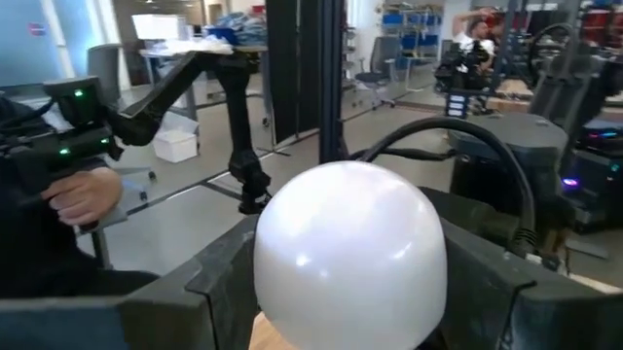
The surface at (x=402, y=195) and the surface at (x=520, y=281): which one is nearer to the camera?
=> the surface at (x=520, y=281)
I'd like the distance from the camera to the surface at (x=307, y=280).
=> ~0.080m
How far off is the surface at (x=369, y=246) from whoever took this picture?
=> ~0.080m
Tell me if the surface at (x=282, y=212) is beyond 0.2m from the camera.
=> nope
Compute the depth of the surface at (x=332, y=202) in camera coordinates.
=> ~0.086m
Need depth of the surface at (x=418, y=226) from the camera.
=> ~0.084m
